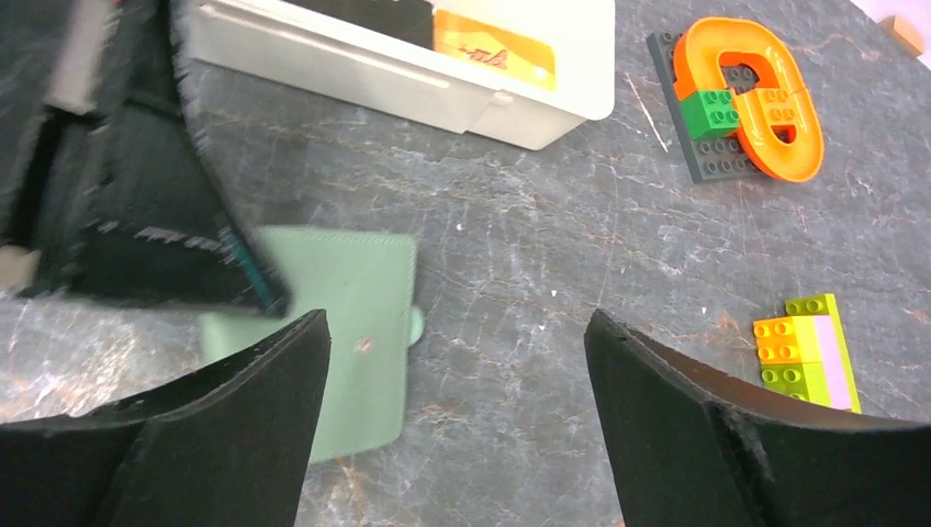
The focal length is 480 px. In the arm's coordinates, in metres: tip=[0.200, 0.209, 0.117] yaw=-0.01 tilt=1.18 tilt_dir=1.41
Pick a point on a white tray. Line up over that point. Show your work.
White tray: at (527, 110)
Where the gripper would land: (387, 348)
Offset right in the picture ≈ 0.064 m
Offset up in the picture ≈ 0.131 m
Picture right, in the arm's axes = (cos(yaw), sin(yaw)) = (cos(-0.01), sin(-0.01)) = (1.000, -0.010)
Picture up, in the arm's axes = (-sin(yaw), cos(yaw)) = (0.010, 1.000)
Move = offset right × picture right + offset up × picture up = 0.064 × (1.000, -0.010) + 0.131 × (0.010, 1.000) = (0.065, 0.130) m
Target = tip + move = (0.200, 0.209) + (0.065, 0.130) = (0.265, 0.339) m
Distance to move = √(0.065² + 0.130²) = 0.145 m
Already lined up (within 0.02 m)? 0.145 ≥ 0.02, so no
